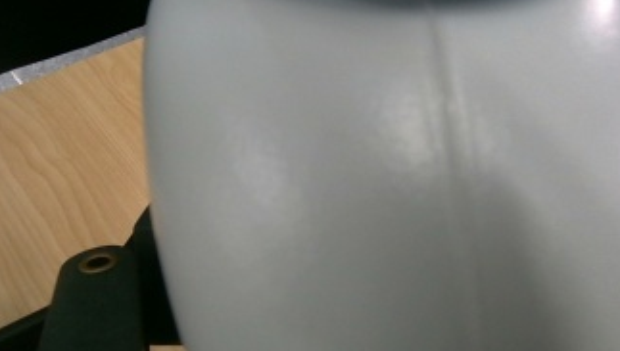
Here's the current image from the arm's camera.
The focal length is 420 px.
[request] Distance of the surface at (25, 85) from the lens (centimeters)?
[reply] The camera is 44.5 centimeters from the surface at (25, 85).
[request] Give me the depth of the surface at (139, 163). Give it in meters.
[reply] I'd estimate 0.388 meters.
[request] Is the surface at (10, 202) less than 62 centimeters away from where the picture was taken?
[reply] yes
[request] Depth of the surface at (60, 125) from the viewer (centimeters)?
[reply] 41.2 centimeters, roughly.
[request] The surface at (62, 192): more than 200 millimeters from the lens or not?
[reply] yes
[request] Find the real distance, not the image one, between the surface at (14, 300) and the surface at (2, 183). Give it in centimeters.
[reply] It comes to 12.1 centimeters.
